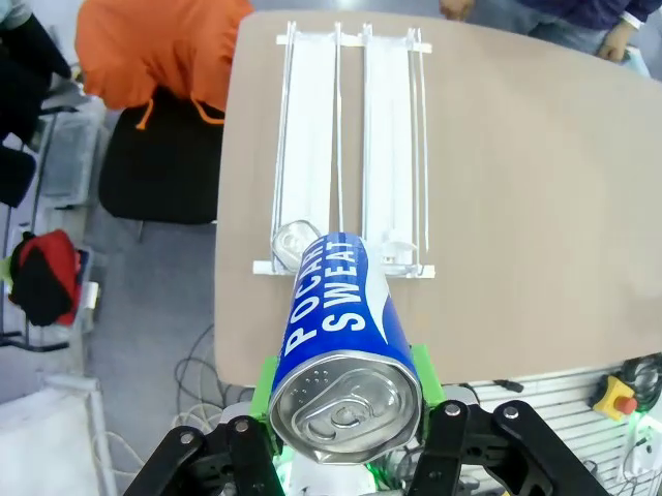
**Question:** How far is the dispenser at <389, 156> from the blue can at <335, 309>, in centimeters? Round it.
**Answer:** A straight line from the dispenser at <389, 156> to the blue can at <335, 309> would be 42 centimeters long.

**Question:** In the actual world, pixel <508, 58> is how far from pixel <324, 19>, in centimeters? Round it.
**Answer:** From pixel <508, 58> to pixel <324, 19> it is 32 centimeters.

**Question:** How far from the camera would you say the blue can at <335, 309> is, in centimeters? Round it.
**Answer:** The depth of the blue can at <335, 309> is 13 centimeters.

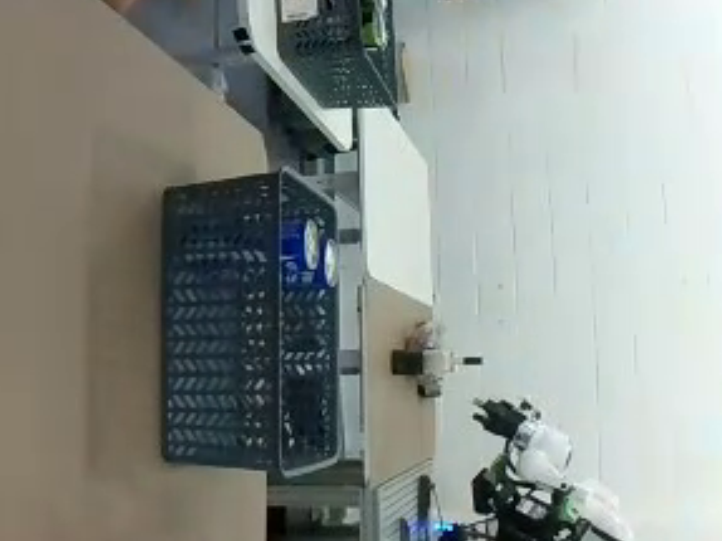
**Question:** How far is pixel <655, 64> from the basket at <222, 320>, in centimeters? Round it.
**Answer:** A straight line from pixel <655, 64> to the basket at <222, 320> would be 397 centimeters long.

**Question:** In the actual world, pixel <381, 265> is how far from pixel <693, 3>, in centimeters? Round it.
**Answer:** From pixel <381, 265> to pixel <693, 3> it is 251 centimeters.

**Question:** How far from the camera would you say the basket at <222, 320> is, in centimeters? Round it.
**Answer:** The depth of the basket at <222, 320> is 86 centimeters.

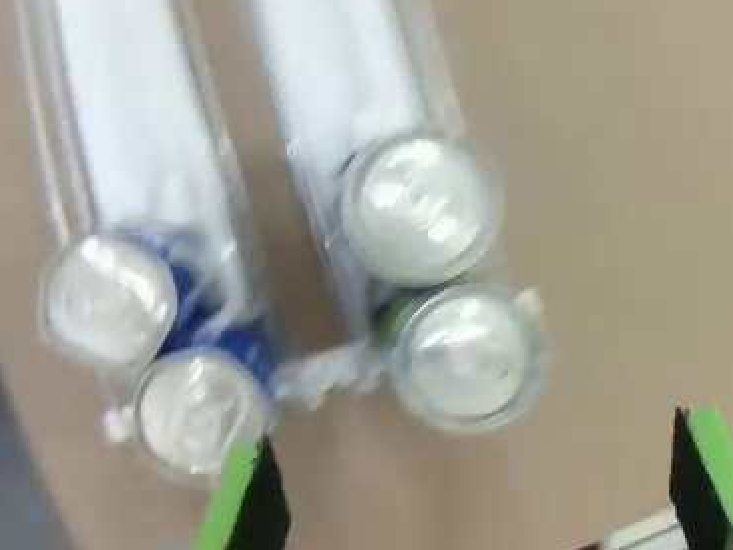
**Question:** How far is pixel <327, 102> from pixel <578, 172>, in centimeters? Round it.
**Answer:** A straight line from pixel <327, 102> to pixel <578, 172> would be 15 centimeters long.

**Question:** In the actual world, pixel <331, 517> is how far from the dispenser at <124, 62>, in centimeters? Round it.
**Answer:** From pixel <331, 517> to the dispenser at <124, 62> it is 28 centimeters.

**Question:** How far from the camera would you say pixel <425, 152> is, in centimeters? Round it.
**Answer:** The depth of pixel <425, 152> is 24 centimeters.

